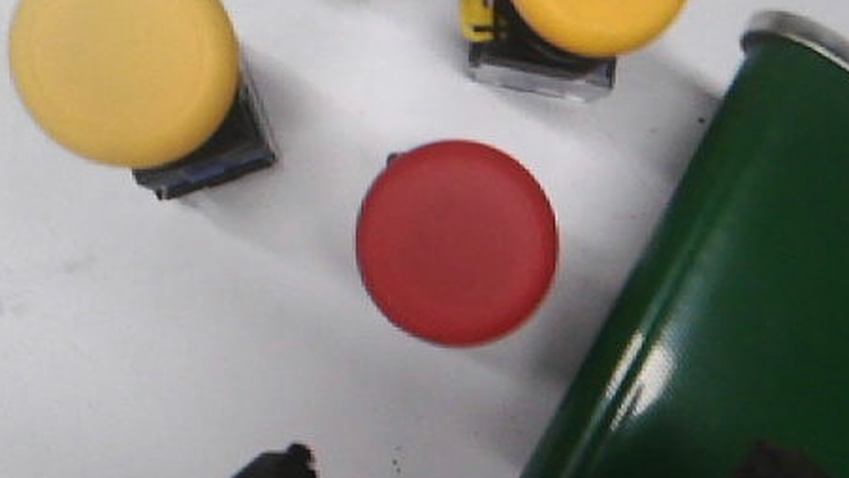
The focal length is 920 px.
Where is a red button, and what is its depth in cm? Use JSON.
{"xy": [456, 223], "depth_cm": 17.1}
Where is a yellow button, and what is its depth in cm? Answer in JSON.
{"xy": [125, 57], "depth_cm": 16.2}
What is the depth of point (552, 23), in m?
0.17
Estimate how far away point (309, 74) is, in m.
0.24
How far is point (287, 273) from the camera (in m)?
0.24
